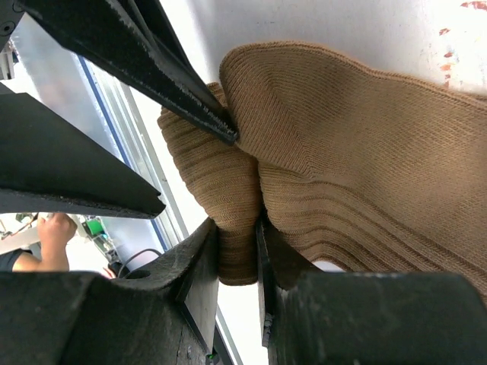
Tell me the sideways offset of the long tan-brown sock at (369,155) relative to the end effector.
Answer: Right: 41 mm
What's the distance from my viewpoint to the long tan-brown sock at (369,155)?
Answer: Around 89 mm
